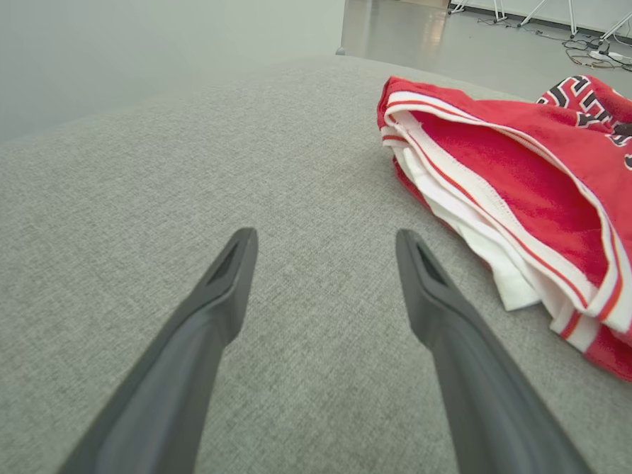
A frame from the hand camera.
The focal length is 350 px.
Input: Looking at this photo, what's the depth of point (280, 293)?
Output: 0.146 m
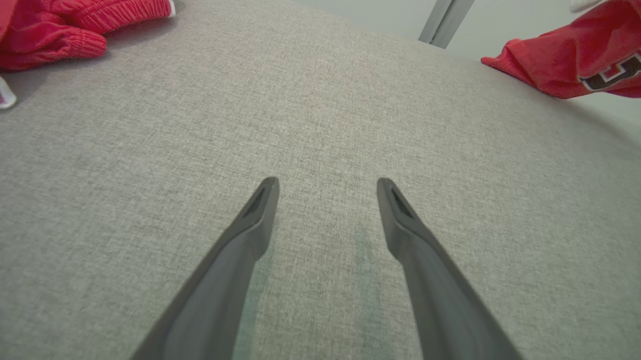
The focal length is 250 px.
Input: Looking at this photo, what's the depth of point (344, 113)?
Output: 0.177 m
